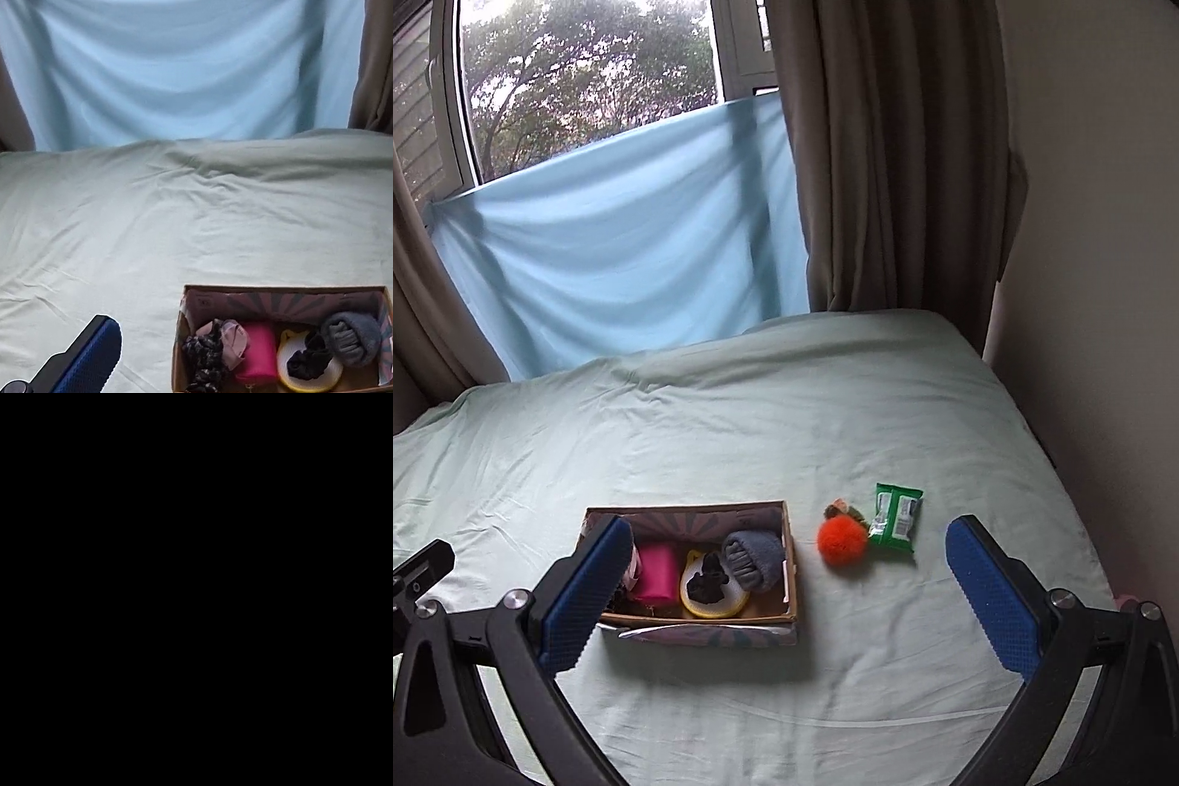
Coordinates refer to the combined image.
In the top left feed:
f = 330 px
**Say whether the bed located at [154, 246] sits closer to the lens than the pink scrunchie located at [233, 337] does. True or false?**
false

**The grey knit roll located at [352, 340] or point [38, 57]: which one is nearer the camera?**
In the depth comparison of the grey knit roll located at [352, 340] and point [38, 57], the closer one is the grey knit roll located at [352, 340].

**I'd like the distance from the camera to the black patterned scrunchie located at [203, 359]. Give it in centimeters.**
In this image, the depth of the black patterned scrunchie located at [203, 359] is roughly 41.2cm.

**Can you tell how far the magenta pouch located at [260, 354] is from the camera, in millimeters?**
The magenta pouch located at [260, 354] is at a depth of 442mm.

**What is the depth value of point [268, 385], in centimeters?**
The depth of point [268, 385] is 43.3cm.

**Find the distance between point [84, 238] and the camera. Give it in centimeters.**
Measured from the camera, point [84, 238] is 72.5cm away.

